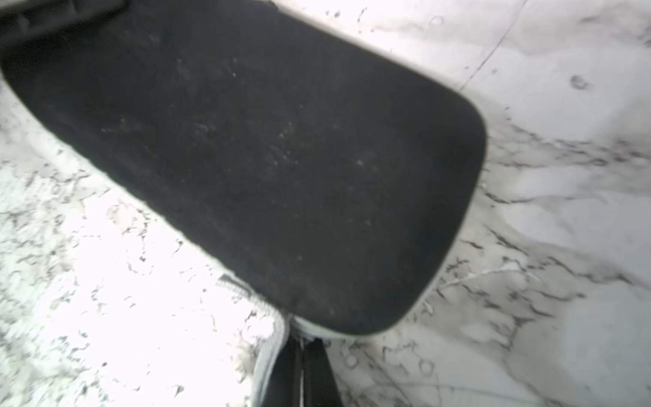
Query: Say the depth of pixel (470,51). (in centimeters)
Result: approx. 11.9 cm
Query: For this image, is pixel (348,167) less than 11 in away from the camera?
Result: yes
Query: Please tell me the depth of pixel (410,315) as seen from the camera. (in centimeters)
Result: approx. 10.8 cm
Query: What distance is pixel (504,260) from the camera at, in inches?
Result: approx. 4.3 in
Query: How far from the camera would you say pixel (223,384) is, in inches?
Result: approx. 4.2 in
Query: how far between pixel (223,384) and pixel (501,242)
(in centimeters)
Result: approx. 12.9 cm
